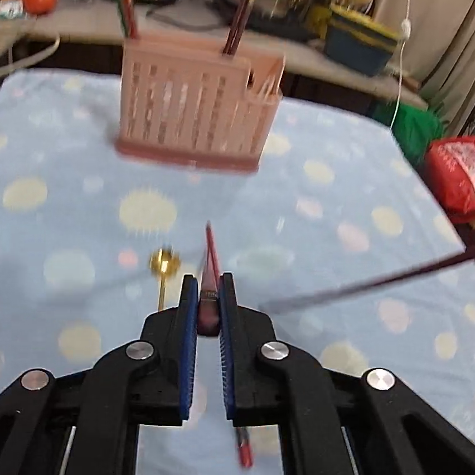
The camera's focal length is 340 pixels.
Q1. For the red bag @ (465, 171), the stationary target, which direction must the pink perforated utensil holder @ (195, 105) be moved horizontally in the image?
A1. right

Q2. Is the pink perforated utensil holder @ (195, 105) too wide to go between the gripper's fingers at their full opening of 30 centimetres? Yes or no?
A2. No.

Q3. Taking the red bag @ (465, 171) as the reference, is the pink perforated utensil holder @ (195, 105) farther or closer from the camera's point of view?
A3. closer

